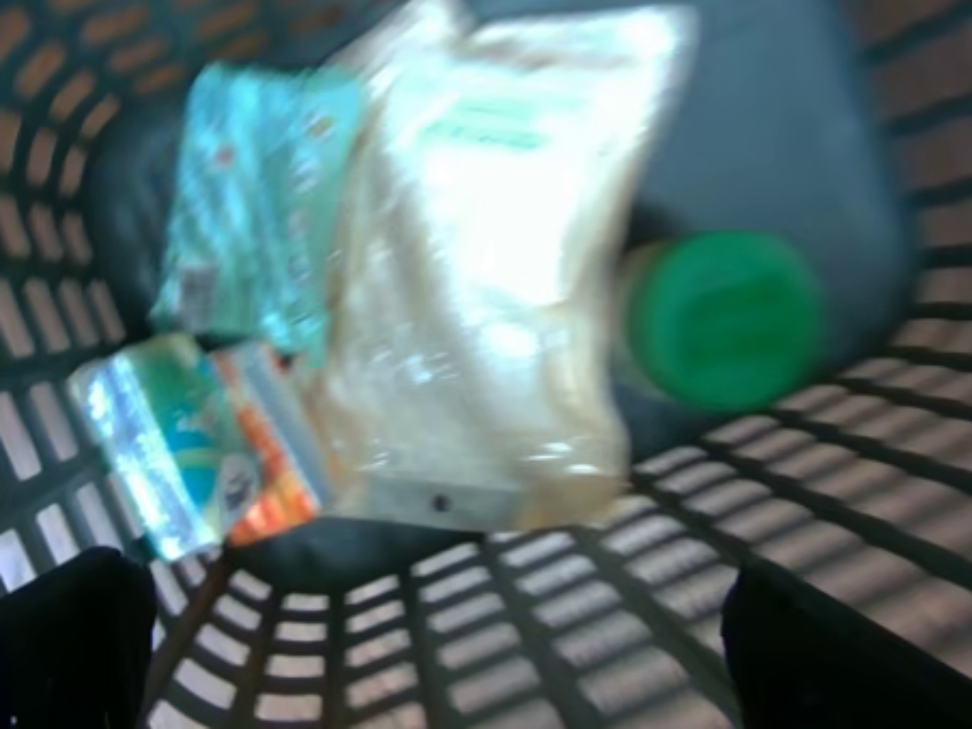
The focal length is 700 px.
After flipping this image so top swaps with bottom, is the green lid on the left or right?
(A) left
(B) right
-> B
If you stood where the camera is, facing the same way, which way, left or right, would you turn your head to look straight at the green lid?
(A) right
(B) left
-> A
